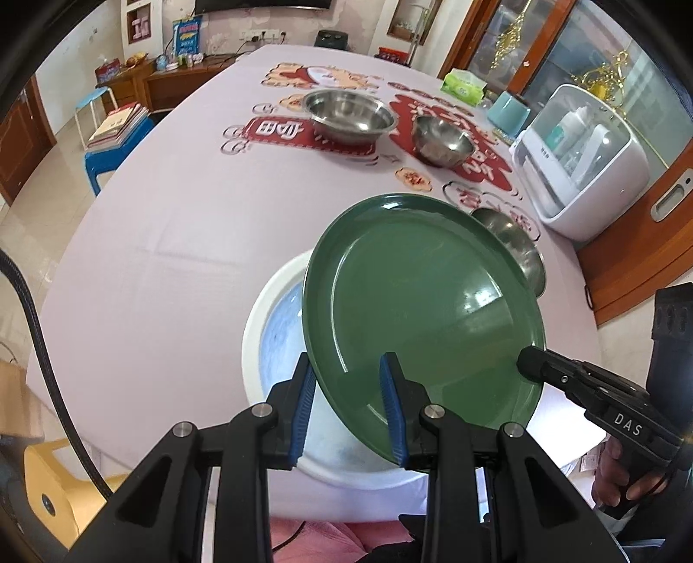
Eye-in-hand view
**Measure the straight-line distance from the spot at (x=457, y=324) to the white plate located at (x=277, y=347). Answer in centimetres.**
14.2

**Any idea how far the spot at (x=290, y=203) is from the spot at (x=220, y=316)? Answer in centimetres.**
15.2

**What distance separates the spot at (x=335, y=151) from the spot at (x=465, y=336)? Answer in centimetres.**
31.9

**Which of these two is further from the camera: the white plate located at (x=277, y=347), the spot at (x=239, y=199)?**
spot at (x=239, y=199)

